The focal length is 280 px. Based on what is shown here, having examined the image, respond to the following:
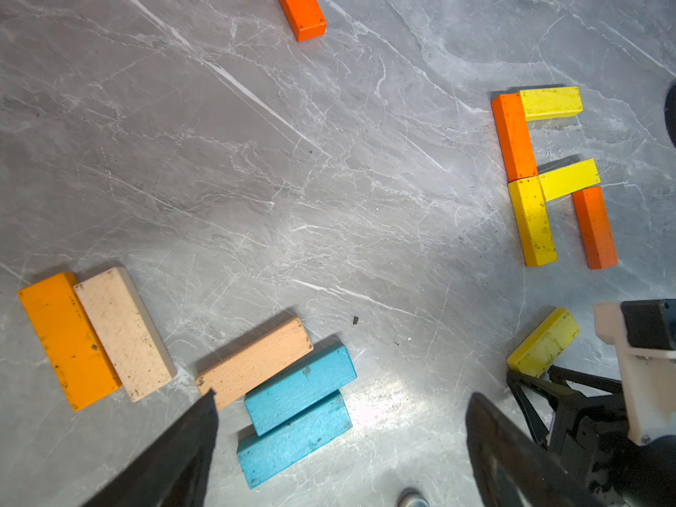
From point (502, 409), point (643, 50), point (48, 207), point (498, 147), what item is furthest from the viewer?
point (643, 50)

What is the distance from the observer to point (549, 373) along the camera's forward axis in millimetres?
305

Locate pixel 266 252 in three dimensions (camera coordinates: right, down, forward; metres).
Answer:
(-0.062, -0.001, 0.250)

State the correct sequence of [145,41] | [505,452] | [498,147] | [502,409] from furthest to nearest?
[498,147] > [502,409] > [145,41] > [505,452]

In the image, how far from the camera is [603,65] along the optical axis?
14.44 inches

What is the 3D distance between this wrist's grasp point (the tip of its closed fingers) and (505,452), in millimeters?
47

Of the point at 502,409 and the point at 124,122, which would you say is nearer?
the point at 124,122

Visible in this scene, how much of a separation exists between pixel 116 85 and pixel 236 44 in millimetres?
104

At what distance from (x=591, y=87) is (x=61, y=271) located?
59.5cm

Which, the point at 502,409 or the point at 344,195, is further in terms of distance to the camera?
the point at 502,409

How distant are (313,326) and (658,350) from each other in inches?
9.67

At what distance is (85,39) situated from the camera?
23.0 centimetres

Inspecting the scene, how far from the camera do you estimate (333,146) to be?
0.890ft

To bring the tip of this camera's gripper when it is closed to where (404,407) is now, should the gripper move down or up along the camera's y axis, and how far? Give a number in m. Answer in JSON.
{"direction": "down", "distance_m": 0.086}

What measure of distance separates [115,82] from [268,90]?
0.121 m

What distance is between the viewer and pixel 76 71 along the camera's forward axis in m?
0.227

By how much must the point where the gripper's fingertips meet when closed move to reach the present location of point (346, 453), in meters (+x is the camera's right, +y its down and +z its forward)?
(0.005, 0.116, 0.157)

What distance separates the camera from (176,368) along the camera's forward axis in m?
0.228

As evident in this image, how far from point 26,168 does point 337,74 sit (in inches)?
10.32

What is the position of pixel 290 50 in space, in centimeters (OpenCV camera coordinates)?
(-4.4, -18.1, 26.8)

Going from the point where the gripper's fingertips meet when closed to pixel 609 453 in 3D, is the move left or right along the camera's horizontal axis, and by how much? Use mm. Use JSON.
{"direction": "right", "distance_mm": 188}

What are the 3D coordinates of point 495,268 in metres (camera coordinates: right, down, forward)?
(0.171, 0.014, 0.304)

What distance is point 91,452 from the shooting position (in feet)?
0.696

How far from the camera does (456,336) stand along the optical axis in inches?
11.29

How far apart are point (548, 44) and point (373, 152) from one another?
11.15 inches

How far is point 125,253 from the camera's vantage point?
0.226 meters
